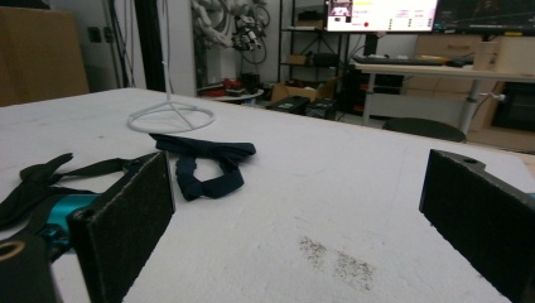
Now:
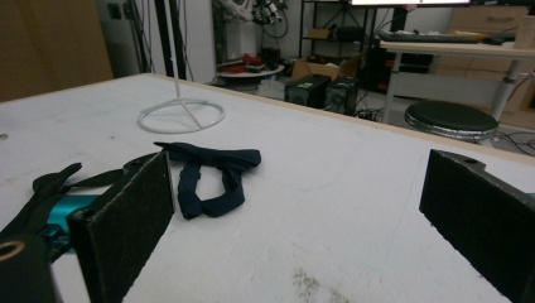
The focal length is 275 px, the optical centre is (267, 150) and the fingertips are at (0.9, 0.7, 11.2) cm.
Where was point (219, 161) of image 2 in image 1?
[214, 152]
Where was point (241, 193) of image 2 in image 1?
[240, 177]
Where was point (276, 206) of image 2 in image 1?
[275, 188]
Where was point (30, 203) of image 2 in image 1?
[19, 190]
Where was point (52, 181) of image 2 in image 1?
[41, 169]
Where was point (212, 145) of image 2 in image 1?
[207, 139]
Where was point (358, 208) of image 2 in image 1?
[354, 188]
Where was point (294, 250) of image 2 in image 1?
[297, 222]
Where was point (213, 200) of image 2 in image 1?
[213, 180]
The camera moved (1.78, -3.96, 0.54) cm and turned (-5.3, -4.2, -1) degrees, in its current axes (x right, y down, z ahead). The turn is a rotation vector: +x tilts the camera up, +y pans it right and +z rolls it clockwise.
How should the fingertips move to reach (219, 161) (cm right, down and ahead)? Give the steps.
Same point in image 1: (214, 152)
Lens distortion: small
Without the rotation = (214, 152) rotated by (5.3, 4.2, 1) degrees = (235, 126)
Disparity in y = 126 - 161 = -35 px
Pixels from centre = 126 - 150 = -24 px
Depth = (focal length · move down - pixels from centre · move ahead) / disparity = (275 · (-3.96) - (-24) · 0.54) / (-35) = (-1089 - (-12.96)) / (-35) = -1076.04 / (-35) = 30.7 cm
Right of the camera = (x - centre x) · depth / focal length = (219 - 267) · 30.7 / 275 = -5.4 cm
Down from the camera = (y - centre y) · depth / focal length = (161 - 150) · 30.7 / 275 = 1.2 cm
Offset = (right, down, depth) - fingertips = (-5.4, 1.2, 30.7) - (0.9, 0.7, 11.2) = (-6.3, 0.5, 19.5) cm
Would the fingertips close on that exact spot? no
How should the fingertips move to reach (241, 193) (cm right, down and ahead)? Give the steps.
Same point in image 1: (240, 177)
Lens distortion: small
Without the rotation = (240, 177) rotated by (5.3, 4.2, 1) degrees = (260, 151)
Disparity in y = 151 - 193 = -42 px
Pixels from centre = 151 - 150 = 1 px
Depth = (focal length · move down - pixels from centre · move ahead) / disparity = (275 · (-3.96) - 1 · 0.54) / (-42) = (-1089 - 0.54) / (-42) = -1089.54 / (-42) = 25.9 cm
Right of the camera = (x - centre x) · depth / focal length = (241 - 267) · 25.9 / 275 = -2.4 cm
Down from the camera = (y - centre y) · depth / focal length = (193 - 150) · 25.9 / 275 = 4.0 cm
Offset = (right, down, depth) - fingertips = (-2.4, 4.0, 25.9) - (0.9, 0.7, 11.2) = (-3.3, 3.3, 14.7) cm
Would the fingertips close on that exact spot? no
